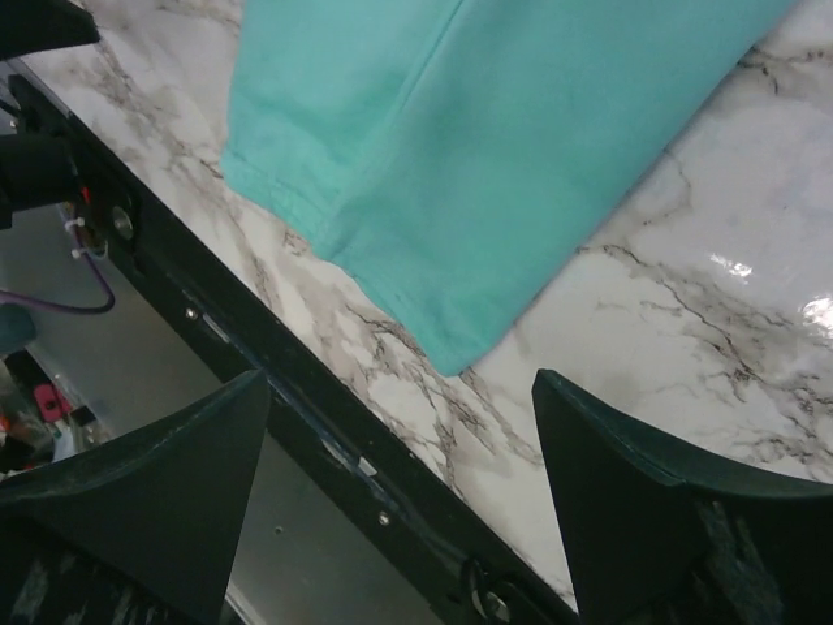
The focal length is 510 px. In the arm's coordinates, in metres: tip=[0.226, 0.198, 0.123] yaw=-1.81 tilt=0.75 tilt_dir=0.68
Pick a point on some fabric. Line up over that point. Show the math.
Fabric: at (444, 143)
Spot straight below the gripper: (548, 274)
Error right in the picture ≈ -0.049 m
Error up in the picture ≈ 0.054 m
Picture right, in the arm's axes = (cos(yaw), sin(yaw)) = (cos(-1.81), sin(-1.81)) = (-0.237, -0.972)
Picture up, in the arm's axes = (-sin(yaw), cos(yaw)) = (0.972, -0.237)
Move = error right * picture right + error up * picture up = -0.049 * (-0.237, -0.972) + 0.054 * (0.972, -0.237) = (0.064, 0.035) m
Target = tip + move = (0.226, 0.198) + (0.064, 0.035) = (0.290, 0.233) m
Length of the move = sqrt(0.064^2 + 0.035^2) = 0.073 m
Lined up before moving (within 0.02 m)? 0.073 >= 0.02, so no
